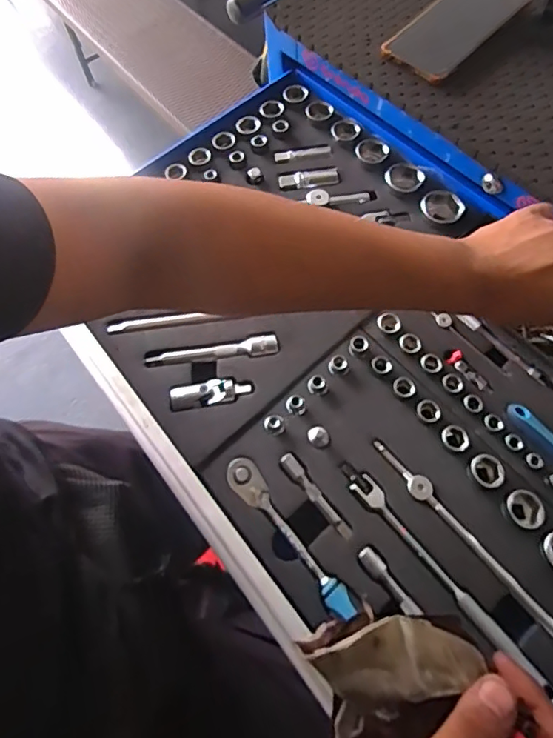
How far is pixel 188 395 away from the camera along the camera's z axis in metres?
0.491

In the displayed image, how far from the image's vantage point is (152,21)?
4.286ft

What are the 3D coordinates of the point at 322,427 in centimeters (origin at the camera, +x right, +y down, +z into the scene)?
(3.9, 4.1, 47.7)

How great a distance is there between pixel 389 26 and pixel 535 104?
18.1cm

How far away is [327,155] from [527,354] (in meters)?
0.288

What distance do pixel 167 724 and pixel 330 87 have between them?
2.019 feet

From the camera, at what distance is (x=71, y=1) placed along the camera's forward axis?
53.12 inches

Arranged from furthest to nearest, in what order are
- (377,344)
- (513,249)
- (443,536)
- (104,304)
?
(377,344)
(443,536)
(513,249)
(104,304)

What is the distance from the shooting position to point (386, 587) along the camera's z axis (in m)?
0.441

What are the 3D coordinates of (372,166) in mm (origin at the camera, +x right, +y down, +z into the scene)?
(107, -226, 551)

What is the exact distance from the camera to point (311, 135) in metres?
0.576

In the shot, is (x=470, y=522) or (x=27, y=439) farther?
(x=27, y=439)

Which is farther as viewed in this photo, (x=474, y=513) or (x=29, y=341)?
(x=29, y=341)

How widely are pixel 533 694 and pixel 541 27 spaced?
0.582 metres

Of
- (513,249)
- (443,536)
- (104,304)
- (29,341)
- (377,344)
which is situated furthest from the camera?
(29,341)

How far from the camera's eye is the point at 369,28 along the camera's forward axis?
0.525 meters

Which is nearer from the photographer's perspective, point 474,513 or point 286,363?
point 474,513

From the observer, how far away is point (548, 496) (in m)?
0.453

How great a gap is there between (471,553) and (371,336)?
0.181m

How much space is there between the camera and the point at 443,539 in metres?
0.449

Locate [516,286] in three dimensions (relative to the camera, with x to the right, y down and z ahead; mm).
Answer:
(171, -63, 379)

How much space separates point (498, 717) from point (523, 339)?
0.286 m

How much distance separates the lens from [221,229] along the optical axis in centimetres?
30.0
